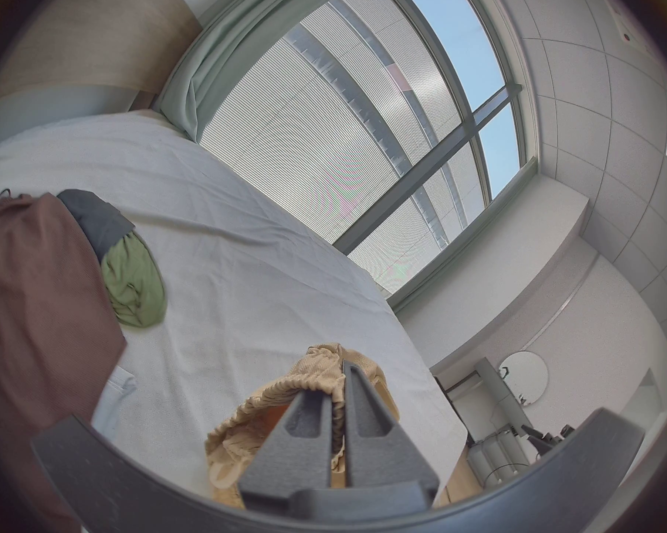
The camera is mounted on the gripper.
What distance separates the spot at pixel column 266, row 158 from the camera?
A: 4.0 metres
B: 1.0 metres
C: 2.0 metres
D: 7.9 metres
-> B
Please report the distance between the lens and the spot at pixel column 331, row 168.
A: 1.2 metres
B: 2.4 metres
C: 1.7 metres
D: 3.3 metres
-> A
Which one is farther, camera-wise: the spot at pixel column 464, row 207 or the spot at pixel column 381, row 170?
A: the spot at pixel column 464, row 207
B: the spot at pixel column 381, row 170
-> A
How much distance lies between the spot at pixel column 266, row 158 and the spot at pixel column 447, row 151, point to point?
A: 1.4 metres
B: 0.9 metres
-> A
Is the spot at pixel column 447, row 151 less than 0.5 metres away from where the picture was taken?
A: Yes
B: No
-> B
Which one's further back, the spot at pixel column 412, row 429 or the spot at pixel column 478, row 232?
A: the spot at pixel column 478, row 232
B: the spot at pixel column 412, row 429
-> A
